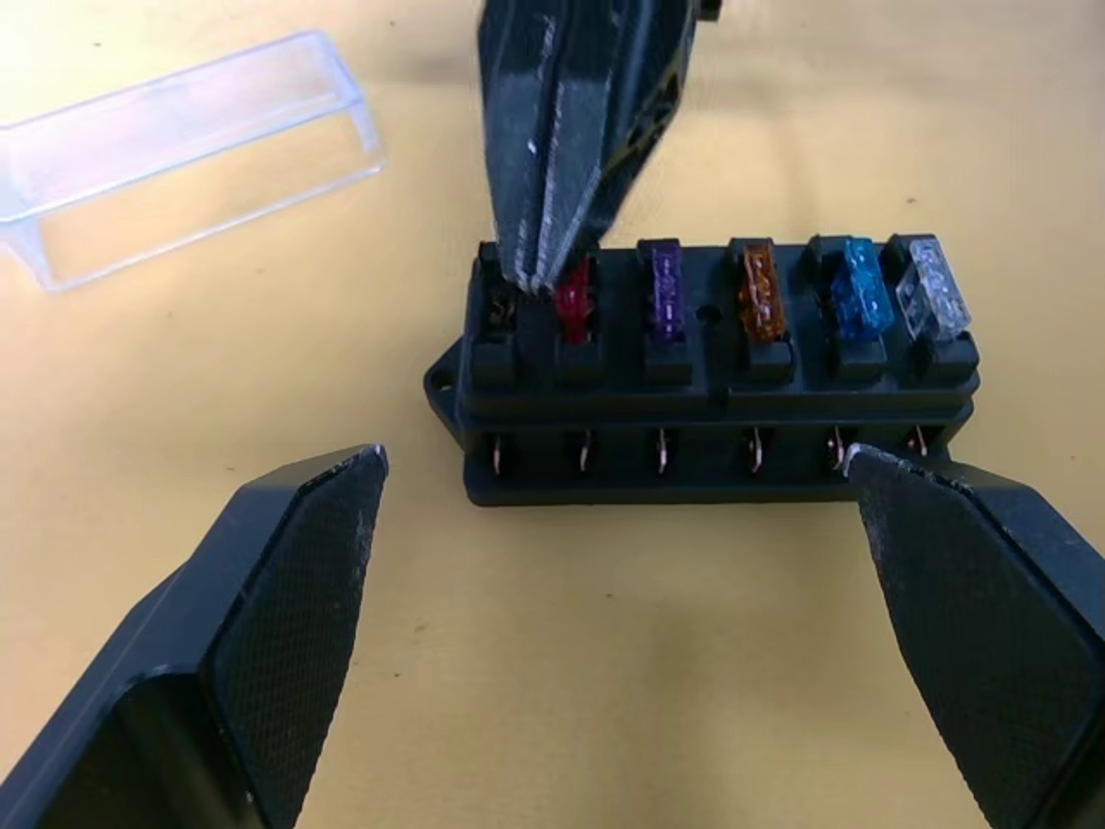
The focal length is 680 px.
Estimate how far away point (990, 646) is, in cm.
6.9
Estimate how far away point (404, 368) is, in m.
0.15
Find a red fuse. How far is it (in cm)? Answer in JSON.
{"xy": [762, 297], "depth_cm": 12.2}
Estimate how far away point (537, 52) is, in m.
0.10
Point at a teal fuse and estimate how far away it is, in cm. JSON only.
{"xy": [860, 301], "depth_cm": 11.9}
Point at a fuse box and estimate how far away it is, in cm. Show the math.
Pixel: (681, 375)
Endpoints: (425, 375), (977, 365)
Size in pixels = √((977 - 425)² + (375 - 365)²) = 552 px
True size ≈ 10.3 cm
Depth = focal length × true size / size in pixels = 680 × 10.3 / 552 = 12.7 cm
